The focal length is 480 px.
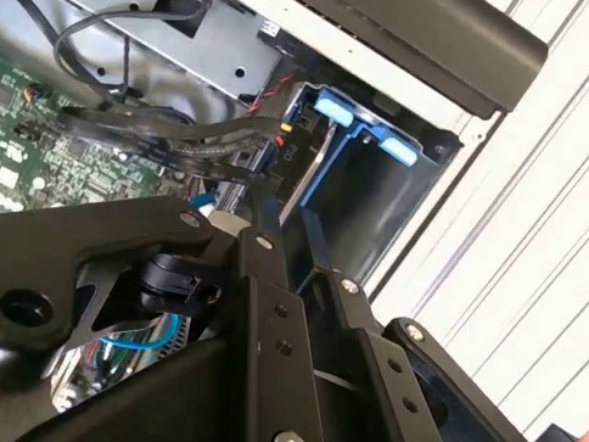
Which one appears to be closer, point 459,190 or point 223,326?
point 223,326

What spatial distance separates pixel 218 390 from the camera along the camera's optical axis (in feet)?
0.25

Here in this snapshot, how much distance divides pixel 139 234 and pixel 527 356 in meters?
0.41

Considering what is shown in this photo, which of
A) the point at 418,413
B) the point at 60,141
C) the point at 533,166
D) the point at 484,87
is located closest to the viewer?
the point at 418,413

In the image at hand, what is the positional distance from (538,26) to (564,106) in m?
0.06

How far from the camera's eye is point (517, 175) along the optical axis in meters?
0.37

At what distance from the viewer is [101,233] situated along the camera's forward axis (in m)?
0.09

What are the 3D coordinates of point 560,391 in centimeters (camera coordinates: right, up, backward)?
(23.3, -15.0, -43.0)

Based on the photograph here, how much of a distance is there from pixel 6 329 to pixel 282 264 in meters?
0.07

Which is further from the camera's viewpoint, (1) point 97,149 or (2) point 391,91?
(1) point 97,149

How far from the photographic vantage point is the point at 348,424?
8.5 centimetres

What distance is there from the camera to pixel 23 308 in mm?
69

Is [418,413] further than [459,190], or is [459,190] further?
[459,190]

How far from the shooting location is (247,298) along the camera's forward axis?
94mm

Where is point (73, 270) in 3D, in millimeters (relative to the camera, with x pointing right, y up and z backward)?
(-37, -8, -77)

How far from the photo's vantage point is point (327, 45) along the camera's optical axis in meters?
0.18

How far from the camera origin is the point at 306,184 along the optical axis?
0.23 metres

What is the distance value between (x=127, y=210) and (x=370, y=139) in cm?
15.9

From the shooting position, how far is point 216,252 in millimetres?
118

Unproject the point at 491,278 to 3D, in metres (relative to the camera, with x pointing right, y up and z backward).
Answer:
(0.156, -0.046, -0.392)

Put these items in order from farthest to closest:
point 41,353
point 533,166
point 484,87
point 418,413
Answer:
point 533,166 > point 484,87 > point 418,413 > point 41,353

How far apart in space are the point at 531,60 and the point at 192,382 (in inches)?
7.03
